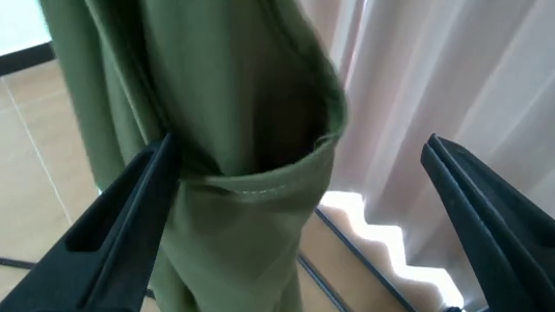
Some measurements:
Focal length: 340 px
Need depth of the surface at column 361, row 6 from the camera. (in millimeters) That's 688 millimeters.
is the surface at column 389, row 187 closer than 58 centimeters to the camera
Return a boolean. false
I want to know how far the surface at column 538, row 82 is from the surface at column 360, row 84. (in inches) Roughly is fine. It's about 14 inches.
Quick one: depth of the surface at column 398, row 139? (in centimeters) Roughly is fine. The camera is 83 centimeters from the surface at column 398, row 139.
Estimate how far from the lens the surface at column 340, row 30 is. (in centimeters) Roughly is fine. That's 74 centimeters.
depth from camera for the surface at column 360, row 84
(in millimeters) About 820 millimeters.
